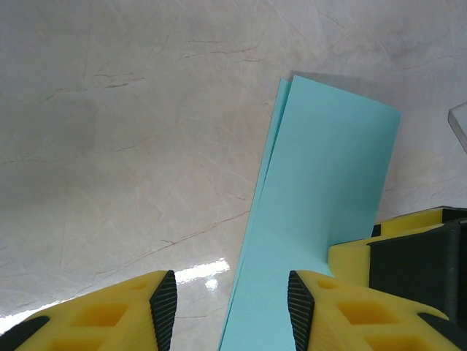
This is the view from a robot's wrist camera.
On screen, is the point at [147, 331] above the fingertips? No.
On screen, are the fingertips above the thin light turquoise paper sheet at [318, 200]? No.
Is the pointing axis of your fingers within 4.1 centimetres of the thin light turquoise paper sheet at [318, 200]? No
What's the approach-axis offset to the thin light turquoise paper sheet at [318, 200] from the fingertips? 0.10 metres from the fingertips.
